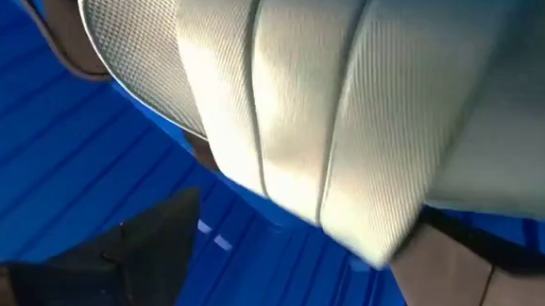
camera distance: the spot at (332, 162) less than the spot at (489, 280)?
nope
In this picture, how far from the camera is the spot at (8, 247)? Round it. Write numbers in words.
twenty centimetres
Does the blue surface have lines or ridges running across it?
Yes, it does
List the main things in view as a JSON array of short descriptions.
["silvery ribbed item with folds", "blue ridged surface", "dark gripper fingers", "brown edge piece"]
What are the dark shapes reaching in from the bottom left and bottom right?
Gripper fingers
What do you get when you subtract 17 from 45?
Subtracting 17 from 45 gives 28.
